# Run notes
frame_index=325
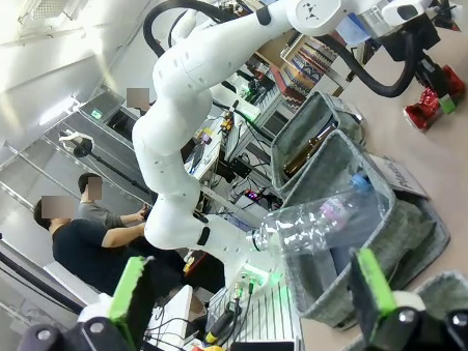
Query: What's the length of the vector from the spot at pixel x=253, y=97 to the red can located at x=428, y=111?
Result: 1.96 meters
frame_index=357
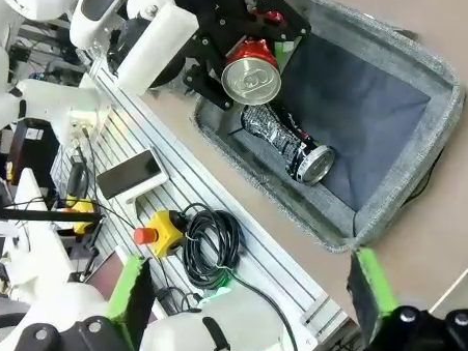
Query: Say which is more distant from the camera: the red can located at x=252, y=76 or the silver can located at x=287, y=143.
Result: the silver can
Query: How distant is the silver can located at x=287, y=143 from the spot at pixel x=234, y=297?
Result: 0.33 meters
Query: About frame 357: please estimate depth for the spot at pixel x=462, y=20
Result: 0.36 meters
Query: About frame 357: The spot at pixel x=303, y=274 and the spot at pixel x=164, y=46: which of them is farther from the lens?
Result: the spot at pixel x=303, y=274
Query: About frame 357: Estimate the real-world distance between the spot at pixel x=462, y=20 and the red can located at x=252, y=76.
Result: 0.27 meters
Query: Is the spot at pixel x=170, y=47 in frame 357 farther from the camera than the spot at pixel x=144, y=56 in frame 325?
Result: no
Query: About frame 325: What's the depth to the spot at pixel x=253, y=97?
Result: 2.49 meters
